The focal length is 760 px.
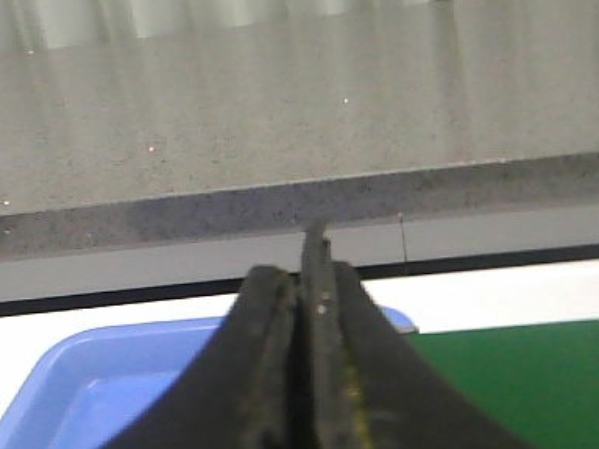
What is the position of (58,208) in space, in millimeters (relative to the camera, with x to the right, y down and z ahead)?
(-196, -14, 625)

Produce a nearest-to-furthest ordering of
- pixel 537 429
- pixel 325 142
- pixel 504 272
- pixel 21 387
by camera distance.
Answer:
pixel 537 429
pixel 21 387
pixel 504 272
pixel 325 142

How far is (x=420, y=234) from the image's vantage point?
61.9 cm

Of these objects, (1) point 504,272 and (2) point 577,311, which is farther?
(1) point 504,272

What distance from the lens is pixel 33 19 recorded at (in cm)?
119.2

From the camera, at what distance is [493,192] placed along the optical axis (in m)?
0.593

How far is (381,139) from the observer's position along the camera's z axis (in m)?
0.657

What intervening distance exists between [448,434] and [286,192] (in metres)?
0.531

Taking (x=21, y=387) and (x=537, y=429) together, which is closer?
(x=537, y=429)

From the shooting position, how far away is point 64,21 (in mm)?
1185

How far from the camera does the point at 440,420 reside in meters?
0.077

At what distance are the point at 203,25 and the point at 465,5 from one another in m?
0.410

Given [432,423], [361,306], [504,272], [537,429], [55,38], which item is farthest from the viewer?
[55,38]

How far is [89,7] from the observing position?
118.0 centimetres

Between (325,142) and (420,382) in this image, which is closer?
(420,382)

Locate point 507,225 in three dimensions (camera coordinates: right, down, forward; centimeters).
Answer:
(16.5, 0.0, 61.1)

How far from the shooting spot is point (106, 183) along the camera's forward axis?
0.656 metres

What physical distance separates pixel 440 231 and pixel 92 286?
0.296 meters

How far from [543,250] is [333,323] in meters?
0.559

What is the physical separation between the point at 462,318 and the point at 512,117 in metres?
0.194

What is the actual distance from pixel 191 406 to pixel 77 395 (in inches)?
19.65

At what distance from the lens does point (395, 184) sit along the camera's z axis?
0.595 m

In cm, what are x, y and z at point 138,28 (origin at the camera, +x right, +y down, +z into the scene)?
(-25.8, -31.2, 119.7)
